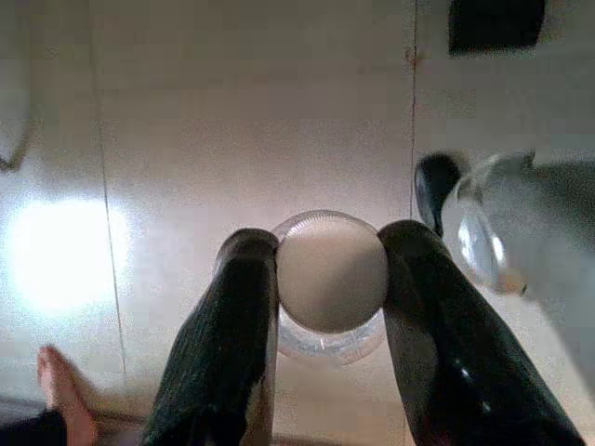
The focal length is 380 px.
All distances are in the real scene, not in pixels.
The distance separating the spot at pixel (143, 248) and the spot at pixel (431, 87) is roughly 594 mm.
The range from the camera to the spot at pixel (143, 248) is 744 mm.
Between the spot at pixel (482, 186) and the spot at pixel (72, 261), the object deeper in the scene is the spot at pixel (72, 261).
The estimated depth of the spot at pixel (394, 108) from the camera is 597 mm.
